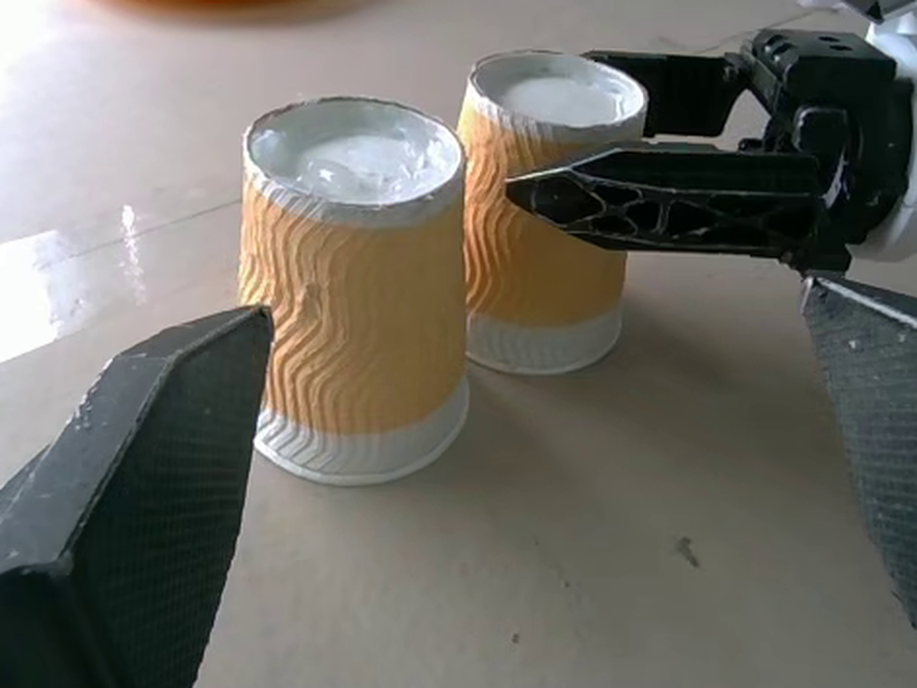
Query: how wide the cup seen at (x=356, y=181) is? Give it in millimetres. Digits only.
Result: 57
